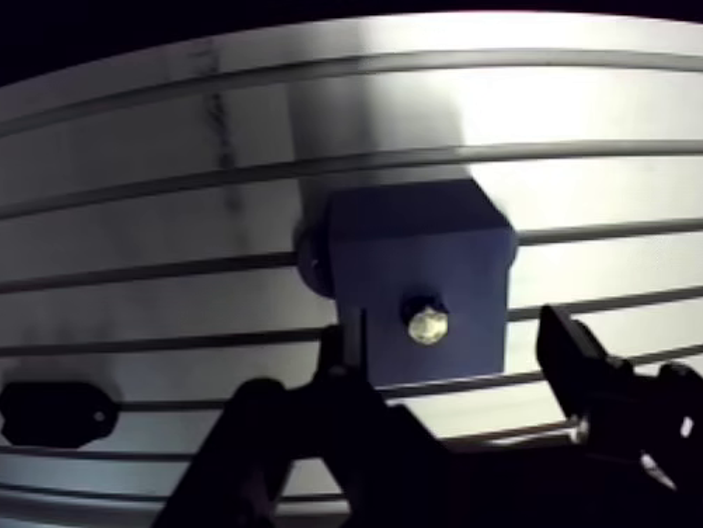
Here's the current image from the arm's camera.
- Work out whether pixel [134, 128] or pixel [355, 301] is the more distant one.
- The farther one is pixel [134, 128].
- How far is the blue block at [423, 260] from where the picture was taken? Roughly is fine.
- Maybe 22 centimeters.
- Guess how far pixel [494, 242] is from the lens. Roughly is fine.
- I'd estimate 21 centimeters.
- quick q: pixel [299, 113] under 40 centimeters from the cam? Answer yes or no.
- Yes.
- I'd like the distance from the camera to pixel [42, 103]. Roughly is fine.
- Estimated at 25 centimeters.
- How far into the scene is pixel [111, 473], counting from the camera? Roughly is fine.
- Somewhere near 37 centimeters.
- What's the distance between pixel [42, 103] and the blue block at [423, 260]? Roughly is fine.
- roughly 22 centimeters
